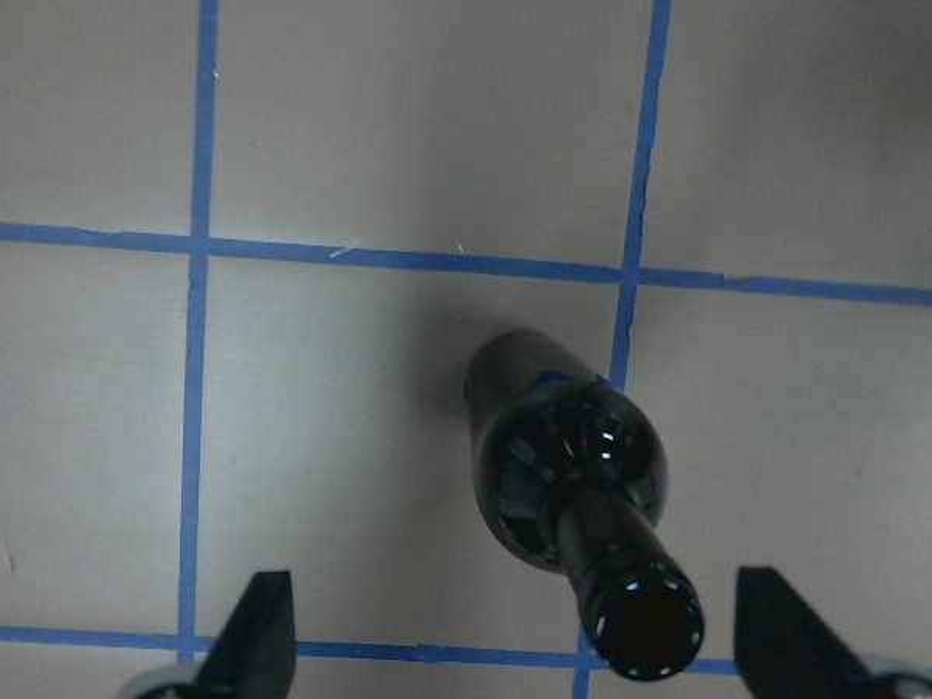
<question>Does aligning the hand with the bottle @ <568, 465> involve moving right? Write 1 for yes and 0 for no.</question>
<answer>1</answer>
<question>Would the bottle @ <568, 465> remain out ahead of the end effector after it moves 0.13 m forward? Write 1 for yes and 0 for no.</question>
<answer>0</answer>
